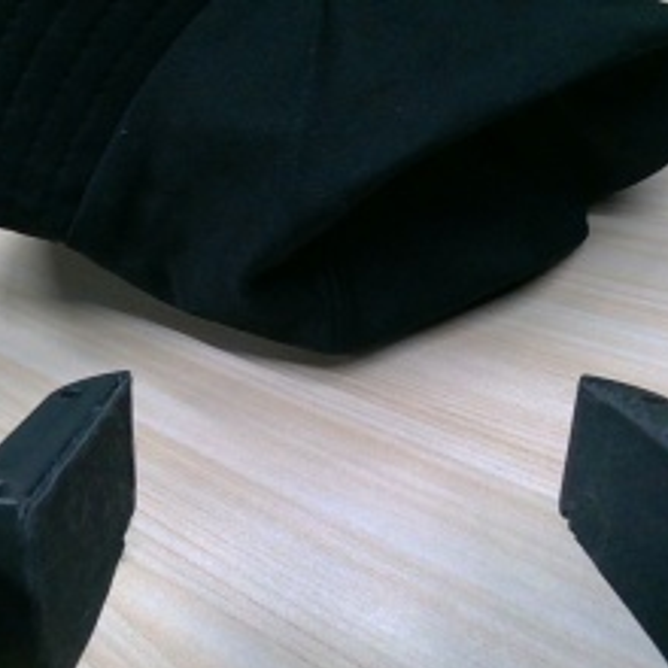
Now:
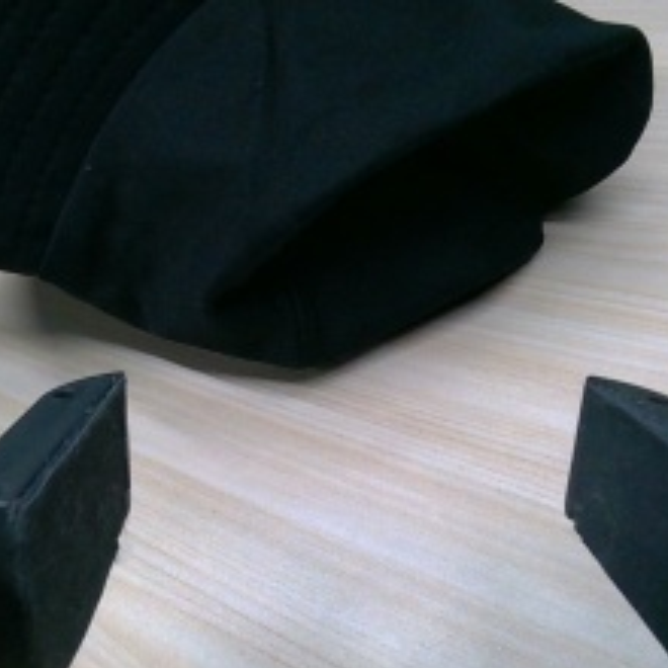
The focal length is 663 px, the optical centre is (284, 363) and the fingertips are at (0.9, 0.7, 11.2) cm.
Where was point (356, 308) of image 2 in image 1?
[395, 294]
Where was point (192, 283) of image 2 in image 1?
[228, 260]
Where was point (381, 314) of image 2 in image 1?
[419, 302]
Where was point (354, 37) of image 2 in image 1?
[415, 7]
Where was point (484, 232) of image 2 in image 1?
[529, 222]
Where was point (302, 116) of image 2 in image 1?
[356, 89]
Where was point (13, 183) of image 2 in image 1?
[42, 143]
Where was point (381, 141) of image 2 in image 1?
[438, 120]
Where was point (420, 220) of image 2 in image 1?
[466, 206]
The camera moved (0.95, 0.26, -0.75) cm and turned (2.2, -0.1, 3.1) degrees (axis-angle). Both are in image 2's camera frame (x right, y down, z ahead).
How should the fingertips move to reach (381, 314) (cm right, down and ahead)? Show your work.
Match in image 1: (419, 302)
Lens distortion: small
Without the rotation = (419, 302) rotated by (-2.2, 0.1, -3.1) degrees = (417, 320)
Disparity in x = 417 − 381 = 36 px
Pixels from centre = 417 − 284 = 133 px
Depth = (focal length × move right − pixels from centre × move ahead) / disparity = (663 × 0.95 − 133 × (-0.75)) / 36 = (629.85 − (-99.75)) / 36 = 729.6 / 36 = 20.3 cm
Right of the camera = (x − centre x) × depth / focal length = (381 − 284) × 20.3 / 663 = 3.0 cm
Down from the camera = (y − centre y) × depth / focal length = (314 − 363) × 20.3 / 663 = -1.5 cm
From the fingertips = (right, down, depth) − fingertips = (3.0, -1.5, 20.3) − (0.9, 0.7, 11.2) = (2.1, -2.2, 9.1) cm
Would closing now pinch that exact spot? no
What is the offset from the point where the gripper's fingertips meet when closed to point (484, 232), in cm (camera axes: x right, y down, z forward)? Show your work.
Match in image 1: (529, 222)
Lens distortion: small
Without the rotation = (529, 222) rotated by (-2.2, 0.1, -3.1) degrees = (521, 235)
Disparity in x = 521 − 484 = 37 px
Pixels from centre = 521 − 284 = 237 px
Depth = (focal length × move right − pixels from centre × move ahead) / disparity = (663 × 0.95 − 237 × (-0.75)) / 37 = (629.85 − (-177.75)) / 37 = 807.6 / 37 = 21.8 cm
Right of the camera = (x − centre x) × depth / focal length = (484 − 284) × 21.8 / 663 = 6.6 cm
Down from the camera = (y − centre y) × depth / focal length = (232 − 363) × 21.8 / 663 = -4.3 cm
From the fingertips = (right, down, depth) − fingertips = (6.6, -4.3, 21.8) − (0.9, 0.7, 11.2) = (5.7, -5.0, 10.6) cm
Would closing now pinch that exact spot? no
